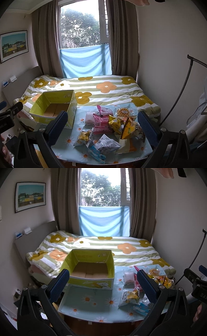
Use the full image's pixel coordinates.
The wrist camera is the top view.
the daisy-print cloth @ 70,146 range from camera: 0.293 meters
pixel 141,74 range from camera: 1.348 meters
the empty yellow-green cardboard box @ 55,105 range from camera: 0.560 meters
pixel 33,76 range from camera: 1.138 meters
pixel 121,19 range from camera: 1.003 meters
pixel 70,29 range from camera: 1.291 meters
